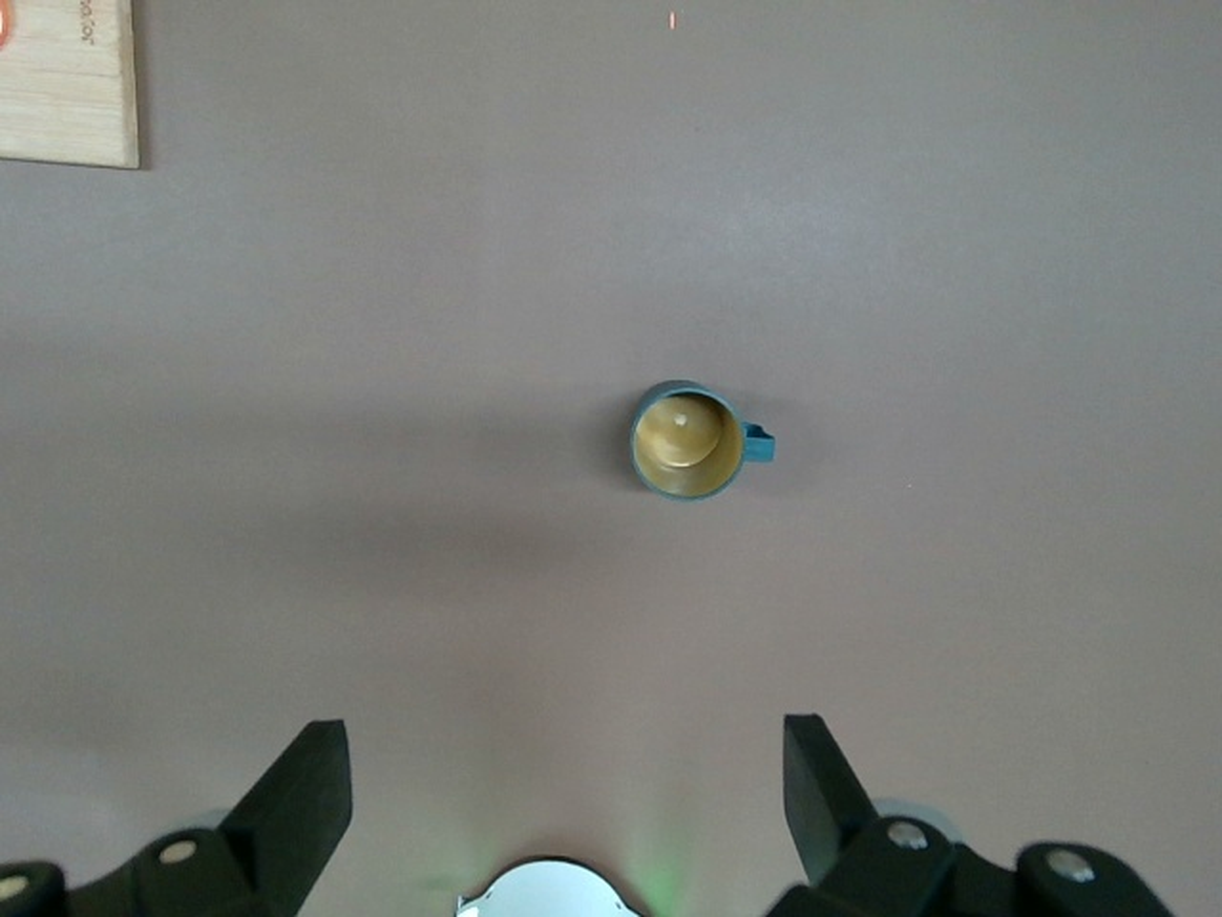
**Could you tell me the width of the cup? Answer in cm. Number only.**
9

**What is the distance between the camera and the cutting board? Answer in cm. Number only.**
56

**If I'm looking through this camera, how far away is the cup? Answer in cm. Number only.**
60

